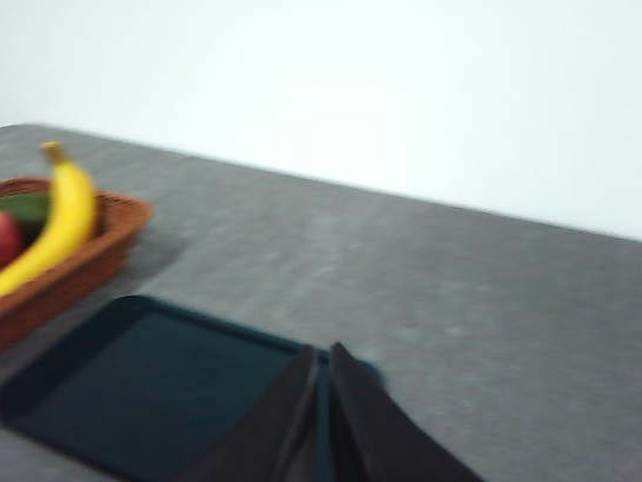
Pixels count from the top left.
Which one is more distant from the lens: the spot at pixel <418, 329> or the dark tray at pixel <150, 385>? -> the spot at pixel <418, 329>
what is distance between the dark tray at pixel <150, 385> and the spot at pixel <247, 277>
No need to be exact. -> 17 cm
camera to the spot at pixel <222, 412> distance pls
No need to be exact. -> 40 cm
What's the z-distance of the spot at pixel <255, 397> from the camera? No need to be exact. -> 41 cm
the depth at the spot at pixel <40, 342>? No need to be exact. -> 46 cm
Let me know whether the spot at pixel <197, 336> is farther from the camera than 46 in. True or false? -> false
